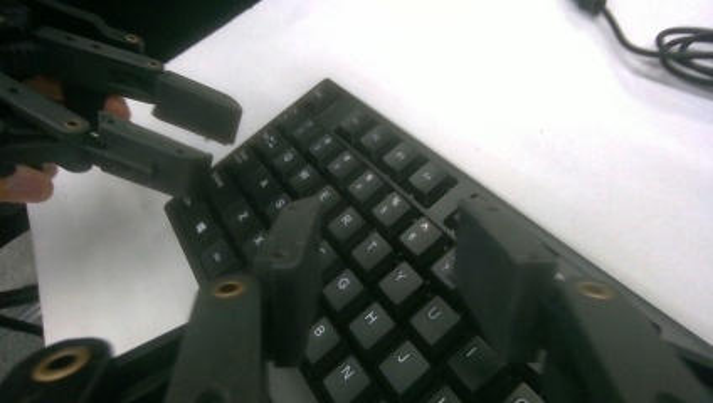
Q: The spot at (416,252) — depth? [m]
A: 0.146 metres
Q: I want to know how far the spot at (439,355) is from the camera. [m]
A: 0.126 metres
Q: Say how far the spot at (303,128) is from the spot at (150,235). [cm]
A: 11.7 centimetres
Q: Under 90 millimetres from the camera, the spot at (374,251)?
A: no
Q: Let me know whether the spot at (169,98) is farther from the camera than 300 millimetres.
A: no
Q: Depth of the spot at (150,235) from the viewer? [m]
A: 0.224 metres
